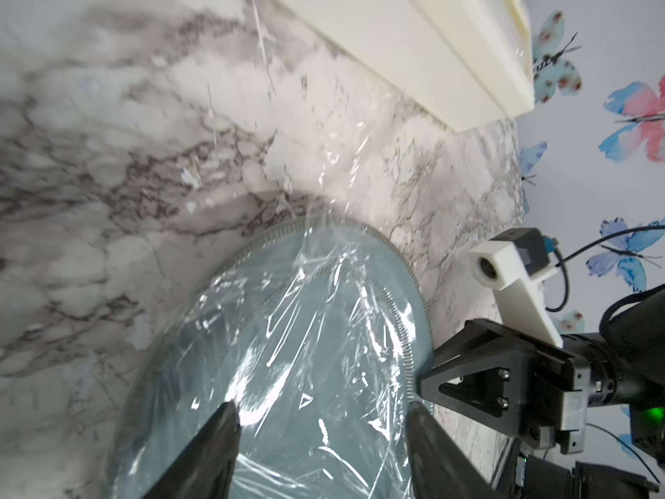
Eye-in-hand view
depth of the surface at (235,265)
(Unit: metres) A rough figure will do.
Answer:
0.14 metres
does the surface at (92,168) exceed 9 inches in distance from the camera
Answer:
no
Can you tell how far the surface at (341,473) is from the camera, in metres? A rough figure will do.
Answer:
0.17 metres
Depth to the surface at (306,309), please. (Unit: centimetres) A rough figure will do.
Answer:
16 centimetres
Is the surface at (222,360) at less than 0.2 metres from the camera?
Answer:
yes
